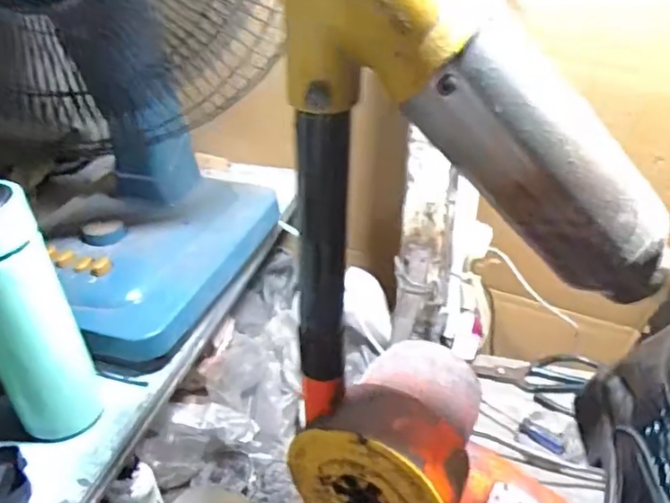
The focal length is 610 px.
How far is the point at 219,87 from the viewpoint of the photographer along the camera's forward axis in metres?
0.505

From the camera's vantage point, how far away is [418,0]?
0.917ft

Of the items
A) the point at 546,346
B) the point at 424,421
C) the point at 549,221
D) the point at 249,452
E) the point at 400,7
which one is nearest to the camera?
the point at 400,7

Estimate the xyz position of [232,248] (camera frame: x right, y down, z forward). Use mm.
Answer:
(-105, 0, 618)

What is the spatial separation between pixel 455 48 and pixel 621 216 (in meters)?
0.122

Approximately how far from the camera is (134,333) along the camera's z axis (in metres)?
0.505

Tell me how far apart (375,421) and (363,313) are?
0.273 meters

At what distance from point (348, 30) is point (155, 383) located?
34.3cm

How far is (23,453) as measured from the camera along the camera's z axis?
41.2 centimetres

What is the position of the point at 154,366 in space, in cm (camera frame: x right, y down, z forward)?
(-16.2, 10.3, 52.4)

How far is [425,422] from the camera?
1.410 ft

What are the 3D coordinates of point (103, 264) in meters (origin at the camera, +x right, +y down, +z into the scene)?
(-0.216, 0.014, 0.558)

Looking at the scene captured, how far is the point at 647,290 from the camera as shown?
35.1 centimetres

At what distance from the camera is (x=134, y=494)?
55.4cm

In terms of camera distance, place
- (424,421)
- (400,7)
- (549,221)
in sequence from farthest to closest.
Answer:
(424,421) > (549,221) > (400,7)

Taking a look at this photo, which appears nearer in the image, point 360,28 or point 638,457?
point 360,28

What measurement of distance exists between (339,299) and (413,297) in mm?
341

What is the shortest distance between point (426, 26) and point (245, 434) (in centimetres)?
45.2

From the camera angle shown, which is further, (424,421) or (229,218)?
(229,218)

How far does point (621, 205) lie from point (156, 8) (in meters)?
0.335

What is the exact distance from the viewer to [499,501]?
0.524m

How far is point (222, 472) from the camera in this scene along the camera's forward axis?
62.3cm

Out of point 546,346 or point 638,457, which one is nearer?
point 638,457
